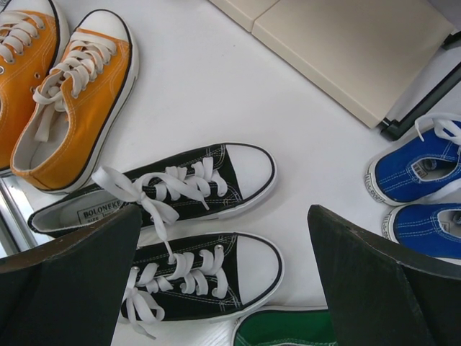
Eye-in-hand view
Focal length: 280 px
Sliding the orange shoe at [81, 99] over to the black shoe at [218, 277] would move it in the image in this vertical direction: down.
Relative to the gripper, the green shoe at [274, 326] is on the right.
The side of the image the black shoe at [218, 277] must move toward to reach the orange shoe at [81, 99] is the left.
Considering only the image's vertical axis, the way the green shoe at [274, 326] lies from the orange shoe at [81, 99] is down.
